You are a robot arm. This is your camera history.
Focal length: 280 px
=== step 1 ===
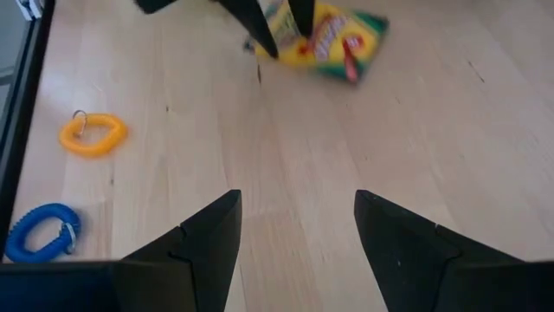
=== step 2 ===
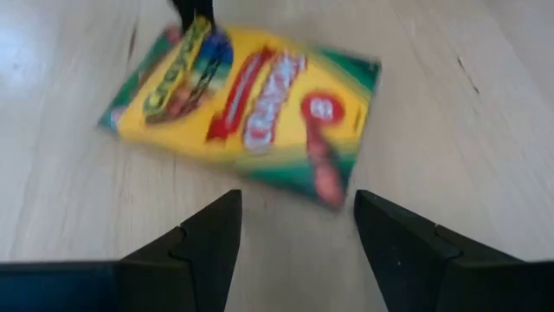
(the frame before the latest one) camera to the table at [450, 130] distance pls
20.0 centimetres from the camera.
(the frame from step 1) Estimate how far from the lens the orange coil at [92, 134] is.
I'd estimate 25.4 centimetres.
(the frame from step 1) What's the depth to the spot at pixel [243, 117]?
23.4 centimetres.
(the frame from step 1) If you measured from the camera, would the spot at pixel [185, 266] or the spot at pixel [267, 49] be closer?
The spot at pixel [185, 266] is nearer the lens.
